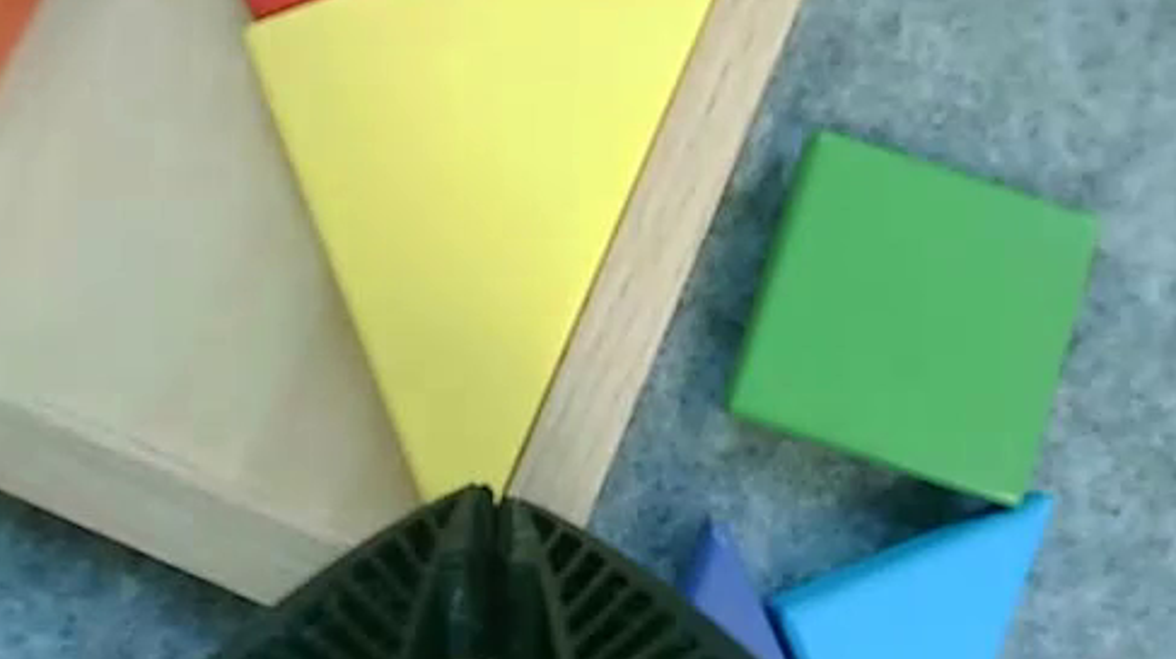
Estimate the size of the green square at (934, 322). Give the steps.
True size ≈ 3.5 cm
Edge pixels: (769, 271), (1062, 362)
Size in pixels = √((1062 - 769)² + (362 - 271)²) = 307 px
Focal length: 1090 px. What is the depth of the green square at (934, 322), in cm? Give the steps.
Distance from the camera = focal length × true size / size in pixels = 1090 × 3.5 / 307 = 12.4 cm
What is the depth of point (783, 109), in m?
0.139
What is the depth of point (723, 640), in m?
0.095
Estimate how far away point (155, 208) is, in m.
0.133
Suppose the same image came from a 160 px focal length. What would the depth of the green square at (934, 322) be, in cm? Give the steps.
Distance from the camera = focal length × true size / size in pixels = 160 × 3.5 / 307 = 1.8 cm
